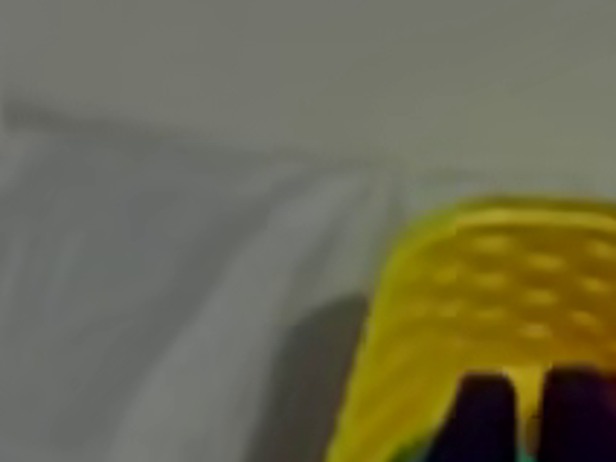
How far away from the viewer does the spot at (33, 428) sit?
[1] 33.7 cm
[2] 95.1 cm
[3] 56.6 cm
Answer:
3
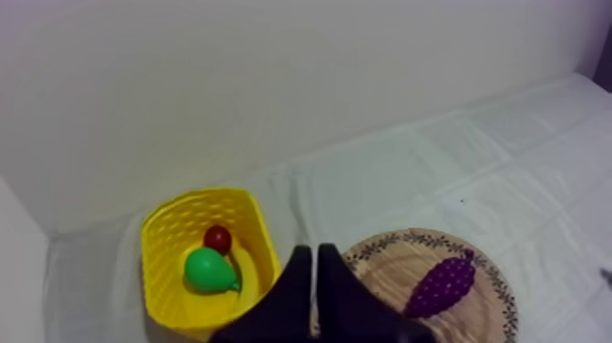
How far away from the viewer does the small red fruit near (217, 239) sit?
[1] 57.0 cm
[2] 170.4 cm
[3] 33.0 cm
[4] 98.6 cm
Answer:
1
